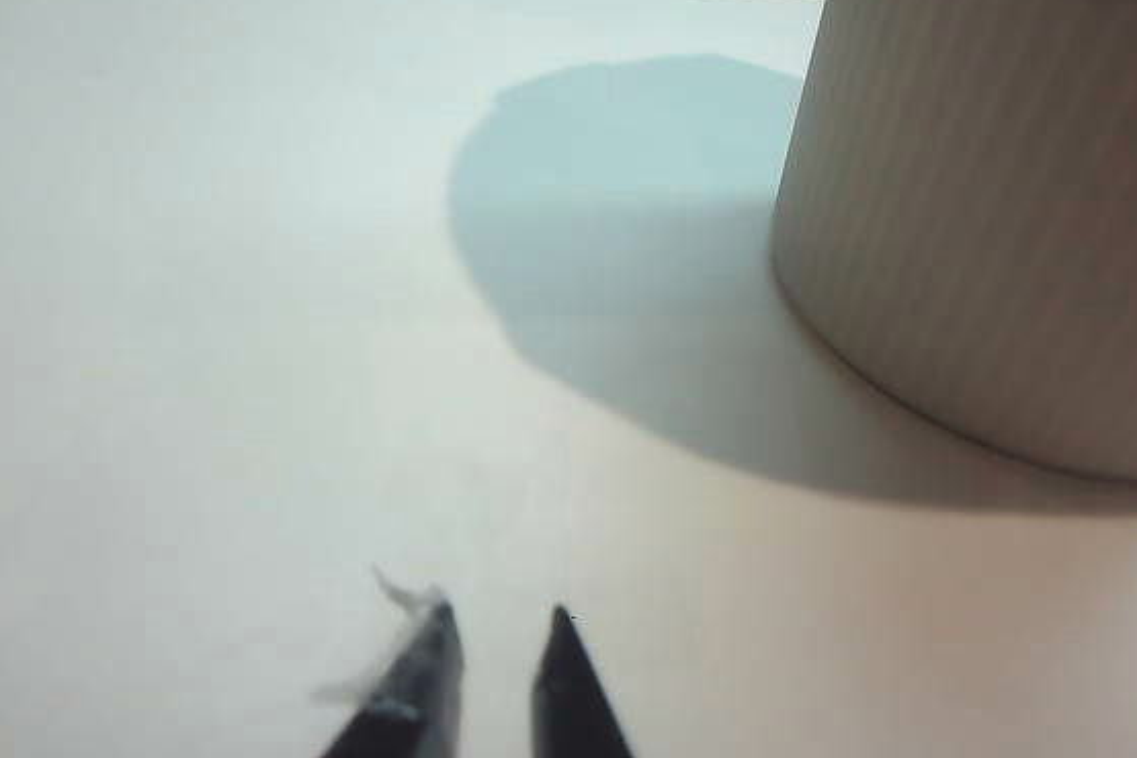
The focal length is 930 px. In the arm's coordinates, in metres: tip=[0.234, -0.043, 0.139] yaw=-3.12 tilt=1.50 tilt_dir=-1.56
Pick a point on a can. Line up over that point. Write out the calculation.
Can: at (1023, 144)
Where the gripper would land: below the picture
Gap right in the picture: about 0.120 m
Gap up in the picture: about 0.160 m
Picture right, in the arm's axes = (cos(yaw), sin(yaw)) = (cos(-3.12), sin(-3.12)) = (-1.000, -0.022)
Picture up, in the arm's axes = (-sin(yaw), cos(yaw)) = (0.022, -1.000)
Move = gap right * picture right + gap up * picture up = 0.120 * (-1.000, -0.022) + 0.160 * (0.022, -1.000) = (-0.116, -0.163) m
Goal = tip + move = (0.234, -0.043) + (-0.116, -0.163) = (0.118, -0.206) m
Distance to move = sqrt((-0.116)^2 + (-0.163)^2) = 0.200 m
Lined up before moving (within 0.02 m)? 0.200 >= 0.02, so no
